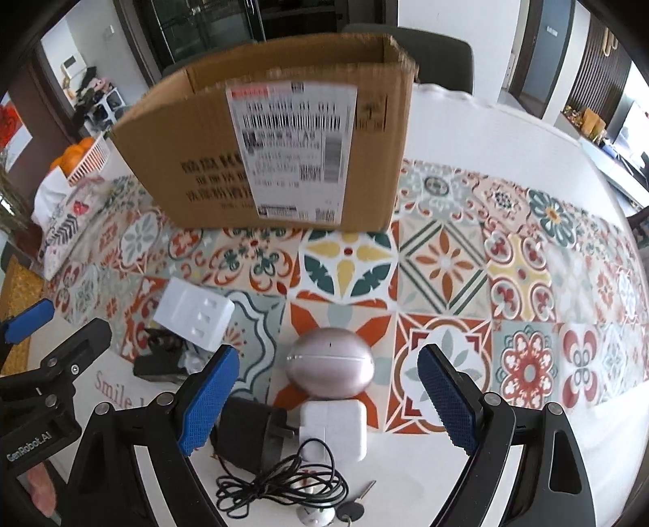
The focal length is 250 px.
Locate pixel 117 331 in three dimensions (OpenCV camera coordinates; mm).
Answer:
(-246, 61, 210)

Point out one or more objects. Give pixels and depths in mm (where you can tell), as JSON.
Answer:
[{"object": "white battery charger", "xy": [194, 314], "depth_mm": 194}, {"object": "coiled black cable", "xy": [283, 482]}, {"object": "key", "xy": [356, 502]}, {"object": "white square adapter", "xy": [334, 426], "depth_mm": 140}, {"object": "open cardboard box", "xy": [276, 150], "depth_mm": 147}, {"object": "pink egg-shaped case", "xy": [328, 362], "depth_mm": 159}]

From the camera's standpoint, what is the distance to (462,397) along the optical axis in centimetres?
6.9

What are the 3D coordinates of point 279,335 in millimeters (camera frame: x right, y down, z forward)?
(-40, 46, 198)

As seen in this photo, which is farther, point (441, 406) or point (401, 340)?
point (401, 340)

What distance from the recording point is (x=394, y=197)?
7.09 inches

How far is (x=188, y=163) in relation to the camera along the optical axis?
15.6cm

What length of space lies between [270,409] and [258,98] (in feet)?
0.63

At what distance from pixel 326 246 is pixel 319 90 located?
142 mm

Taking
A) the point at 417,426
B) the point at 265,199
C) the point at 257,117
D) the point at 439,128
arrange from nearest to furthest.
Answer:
the point at 257,117
the point at 417,426
the point at 265,199
the point at 439,128

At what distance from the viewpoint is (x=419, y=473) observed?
14.2 cm

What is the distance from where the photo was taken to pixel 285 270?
222mm

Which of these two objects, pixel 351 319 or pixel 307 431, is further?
pixel 351 319

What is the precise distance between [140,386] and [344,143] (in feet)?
0.93

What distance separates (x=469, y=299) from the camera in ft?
0.64

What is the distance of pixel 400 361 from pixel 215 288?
0.579 feet

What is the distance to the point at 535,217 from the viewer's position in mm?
227

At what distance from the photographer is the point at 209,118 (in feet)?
0.39
